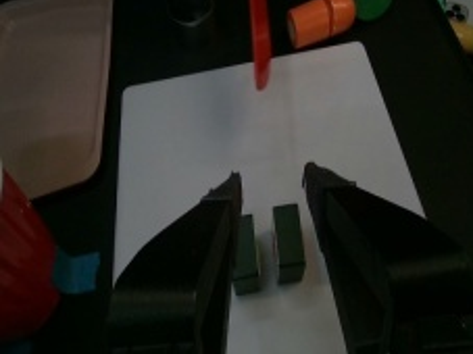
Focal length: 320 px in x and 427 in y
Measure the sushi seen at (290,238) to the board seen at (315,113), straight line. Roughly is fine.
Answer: 118 mm
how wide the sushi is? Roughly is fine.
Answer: 20 mm
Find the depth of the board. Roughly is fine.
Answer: 321 mm
